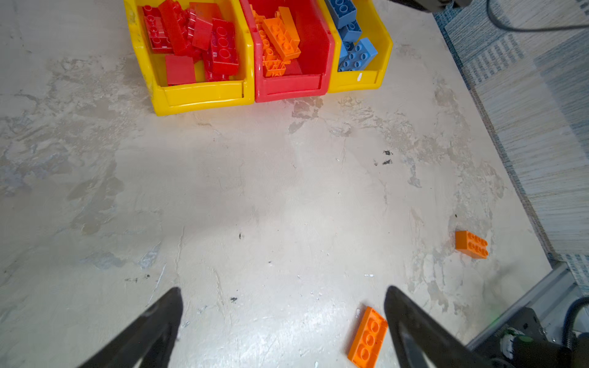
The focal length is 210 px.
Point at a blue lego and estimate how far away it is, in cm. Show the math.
Pixel: (363, 54)
Edge pixels: (349, 51), (366, 66)
Size in the image = sqrt((366 - 349)^2 + (66 - 51)^2) = 23 px
Actual size: about 3.7 cm
Distance from the camera = focal length * actual size / size in the image = 210 * 3.7 / 23 = 33.8 cm
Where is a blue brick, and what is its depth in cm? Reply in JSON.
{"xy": [350, 33], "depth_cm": 35.4}
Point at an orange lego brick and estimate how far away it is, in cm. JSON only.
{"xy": [367, 345], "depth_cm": 25.9}
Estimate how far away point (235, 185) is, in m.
0.267
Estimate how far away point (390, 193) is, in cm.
34.8
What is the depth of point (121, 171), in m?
0.230
